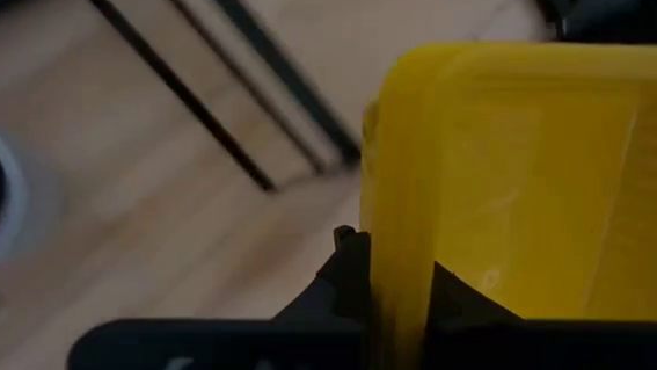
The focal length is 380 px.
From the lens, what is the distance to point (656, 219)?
0.16 meters

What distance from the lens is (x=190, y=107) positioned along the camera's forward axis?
30.8 cm

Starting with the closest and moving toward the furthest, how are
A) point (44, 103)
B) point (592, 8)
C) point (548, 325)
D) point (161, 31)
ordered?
point (548, 325), point (44, 103), point (161, 31), point (592, 8)

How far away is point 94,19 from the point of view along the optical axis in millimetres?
287

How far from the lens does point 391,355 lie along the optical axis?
0.07 meters

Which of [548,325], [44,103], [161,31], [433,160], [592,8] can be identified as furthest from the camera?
[592,8]

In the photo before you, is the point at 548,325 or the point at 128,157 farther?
the point at 128,157

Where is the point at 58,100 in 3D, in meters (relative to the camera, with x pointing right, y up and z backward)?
(-0.194, 0.061, -0.276)

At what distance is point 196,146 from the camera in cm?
30.8

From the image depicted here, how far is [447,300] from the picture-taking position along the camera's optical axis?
0.07 m

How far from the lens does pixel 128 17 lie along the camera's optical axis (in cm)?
29.5

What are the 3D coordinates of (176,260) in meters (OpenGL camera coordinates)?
(-0.118, -0.059, -0.298)

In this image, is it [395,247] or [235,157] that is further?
[235,157]

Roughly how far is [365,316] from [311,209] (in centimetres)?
28.0

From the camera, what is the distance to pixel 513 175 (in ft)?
0.52

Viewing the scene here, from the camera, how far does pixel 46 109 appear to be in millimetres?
273

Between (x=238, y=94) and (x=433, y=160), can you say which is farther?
(x=238, y=94)

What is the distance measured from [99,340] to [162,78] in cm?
30.6

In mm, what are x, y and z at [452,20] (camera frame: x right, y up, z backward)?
(139, 185, -414)

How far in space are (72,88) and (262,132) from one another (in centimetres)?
14.1

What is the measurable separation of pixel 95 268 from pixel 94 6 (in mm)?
195

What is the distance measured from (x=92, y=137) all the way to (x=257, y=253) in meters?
0.15

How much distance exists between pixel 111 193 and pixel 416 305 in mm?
280
